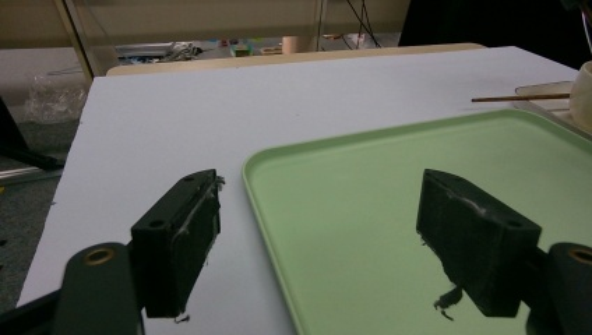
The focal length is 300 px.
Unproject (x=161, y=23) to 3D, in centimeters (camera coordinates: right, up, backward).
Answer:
(-63.0, 67.6, -140.6)

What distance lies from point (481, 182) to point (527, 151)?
3.70 inches

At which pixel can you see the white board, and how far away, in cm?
(159, 131), 32.6 cm

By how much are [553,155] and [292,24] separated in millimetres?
1456

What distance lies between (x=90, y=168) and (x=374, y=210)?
0.257m

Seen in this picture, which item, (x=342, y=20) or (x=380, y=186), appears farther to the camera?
(x=342, y=20)

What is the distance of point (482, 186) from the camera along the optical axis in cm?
28.3

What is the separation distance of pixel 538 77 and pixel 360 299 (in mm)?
534

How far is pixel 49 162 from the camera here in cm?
124.4

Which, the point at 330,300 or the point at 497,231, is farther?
the point at 330,300

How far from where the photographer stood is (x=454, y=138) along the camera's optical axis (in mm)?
341

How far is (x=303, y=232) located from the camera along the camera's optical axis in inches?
9.13

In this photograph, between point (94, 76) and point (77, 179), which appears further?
point (94, 76)

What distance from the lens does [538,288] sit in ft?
0.216

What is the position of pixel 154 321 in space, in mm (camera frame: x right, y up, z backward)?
(-83, -90, -176)

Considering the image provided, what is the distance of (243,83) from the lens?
0.430 m

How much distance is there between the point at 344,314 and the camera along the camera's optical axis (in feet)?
0.610

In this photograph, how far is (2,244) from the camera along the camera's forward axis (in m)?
1.009
